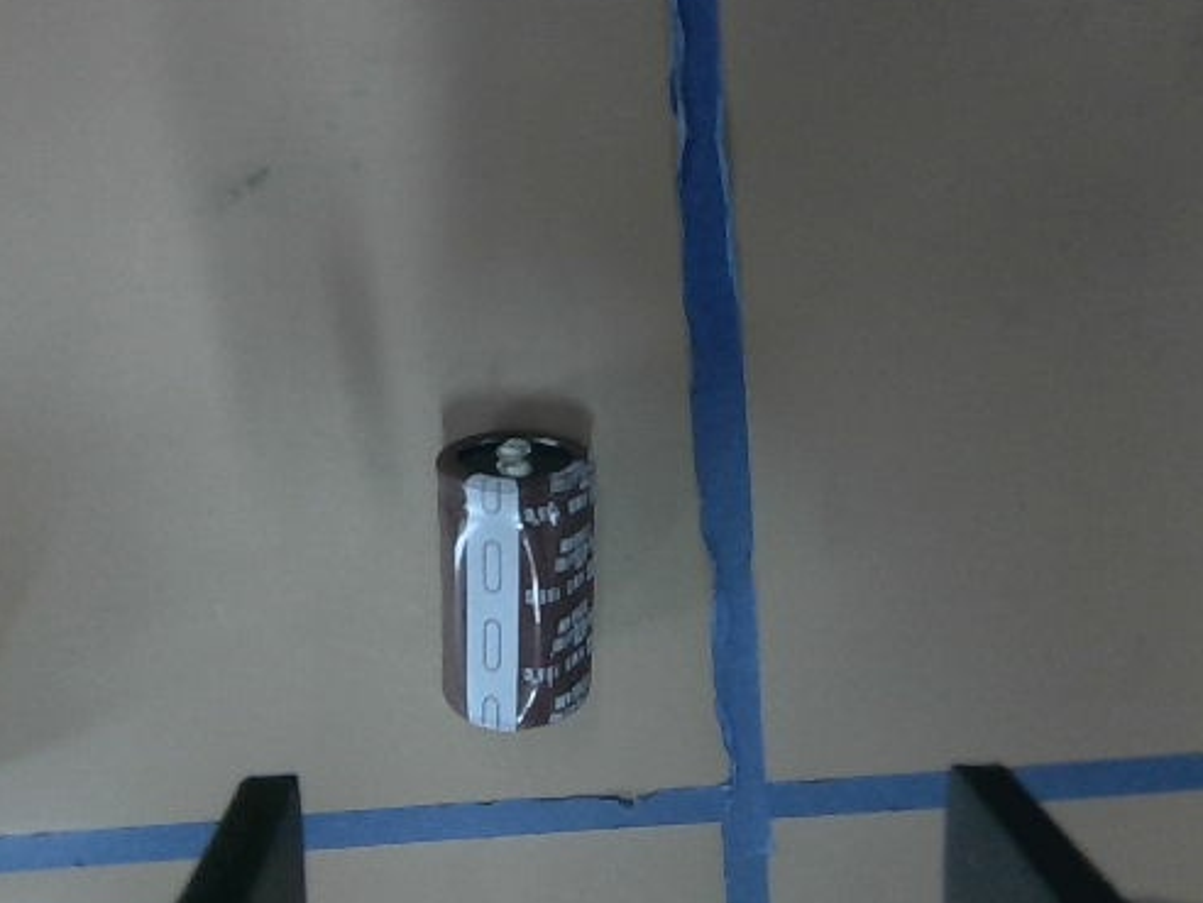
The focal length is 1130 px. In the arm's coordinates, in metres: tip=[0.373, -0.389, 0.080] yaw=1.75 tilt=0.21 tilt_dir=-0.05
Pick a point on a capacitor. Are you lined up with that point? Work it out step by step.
Capacitor: at (522, 581)
Where the gripper would land: (604, 558)
Offset right in the image ≈ -0.017 m
Offset up in the image ≈ 0.009 m, ignoring height (the point only appears below the landing spot because of the viewpoint)
Image right, in the arm's axes = (cos(yaw), sin(yaw)) = (cos(1.75), sin(1.75)) = (-0.178, 0.984)
Image up, in the arm's axes = (-sin(yaw), cos(yaw)) = (-0.984, -0.178)
Move = offset right × image right + offset up × image up = -0.017 × (-0.178, 0.984) + 0.009 × (-0.984, -0.178) = (-0.006, -0.018) m
Target = tip + move = (0.373, -0.389) + (-0.006, -0.018) = (0.367, -0.407) m
Length of the move = √((-0.006)² + (-0.018)²) = 0.019 m
Lined up (within 0.02 m)? 0.019 < 0.02, so yes
